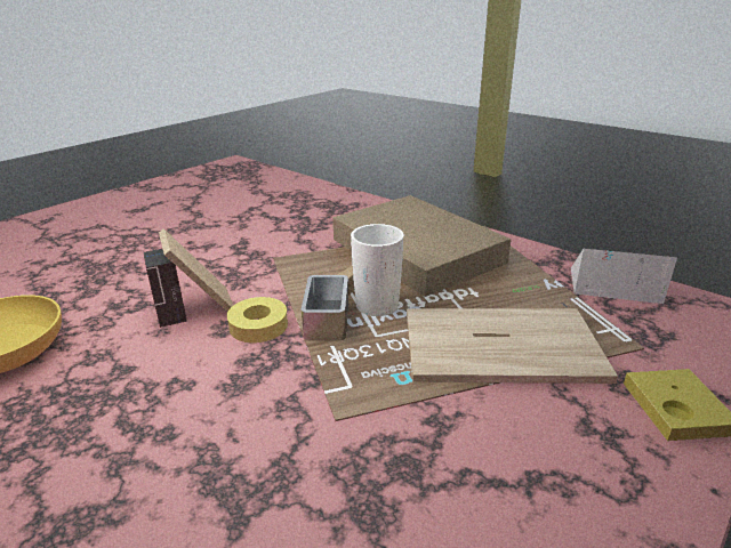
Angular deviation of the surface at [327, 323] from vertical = 0°
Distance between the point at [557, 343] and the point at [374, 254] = 0.22 meters
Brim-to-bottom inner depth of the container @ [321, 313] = 0.03 meters
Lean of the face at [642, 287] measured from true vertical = 0°
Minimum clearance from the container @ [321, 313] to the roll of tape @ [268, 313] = 0.02 meters
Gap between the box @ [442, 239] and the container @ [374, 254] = 0.03 meters
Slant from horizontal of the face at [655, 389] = 0°
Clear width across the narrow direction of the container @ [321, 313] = 0.04 meters
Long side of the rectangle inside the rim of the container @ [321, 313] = 0.07 meters
